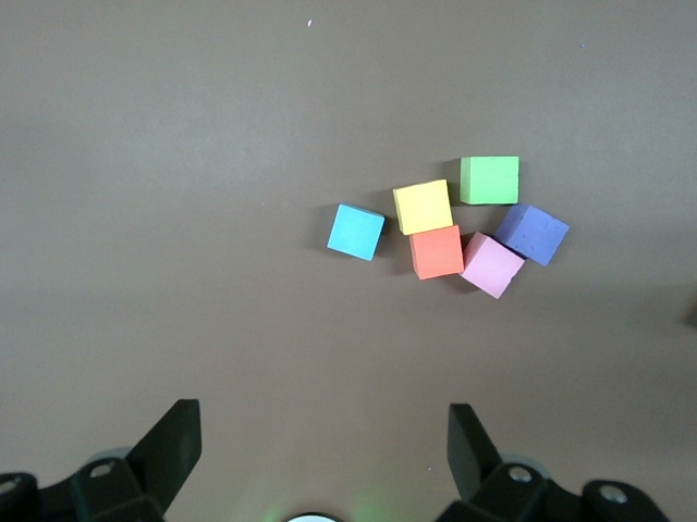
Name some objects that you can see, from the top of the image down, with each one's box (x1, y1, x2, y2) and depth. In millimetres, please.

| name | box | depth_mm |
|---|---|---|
| green cube | [461, 157, 518, 204] | 532 |
| yellow cube | [393, 179, 453, 235] | 541 |
| light blue cube | [327, 203, 386, 261] | 549 |
| light blue cube | [494, 204, 570, 266] | 543 |
| orange cube | [409, 225, 464, 279] | 552 |
| pink cube | [461, 233, 524, 299] | 553 |

